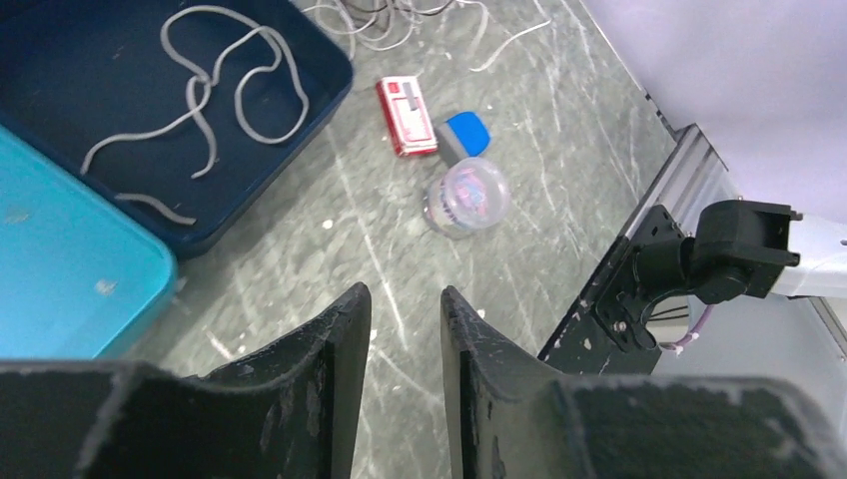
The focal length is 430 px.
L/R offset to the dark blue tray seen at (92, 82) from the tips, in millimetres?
It comes to 218 millimetres to the left.

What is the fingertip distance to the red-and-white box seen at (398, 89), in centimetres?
About 28.3 centimetres.

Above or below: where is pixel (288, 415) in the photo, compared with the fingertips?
In the photo, pixel (288, 415) is below the fingertips.

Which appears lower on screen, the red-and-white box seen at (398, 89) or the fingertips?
The fingertips are lower in the photo.

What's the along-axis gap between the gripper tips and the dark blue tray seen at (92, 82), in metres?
It's 0.182 metres.

